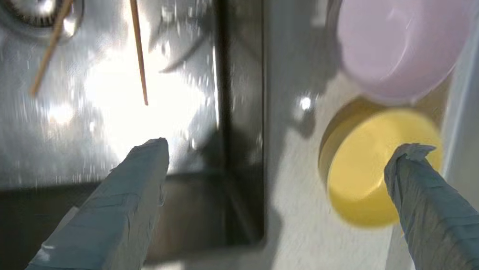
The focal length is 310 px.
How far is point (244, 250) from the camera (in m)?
0.349
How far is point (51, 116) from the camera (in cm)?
44.5
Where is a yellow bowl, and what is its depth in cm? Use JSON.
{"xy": [368, 167], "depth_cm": 32.7}
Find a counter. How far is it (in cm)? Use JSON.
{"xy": [305, 267], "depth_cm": 37.0}
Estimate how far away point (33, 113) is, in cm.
43.9
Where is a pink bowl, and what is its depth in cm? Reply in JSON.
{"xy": [396, 43], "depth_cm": 28.7}
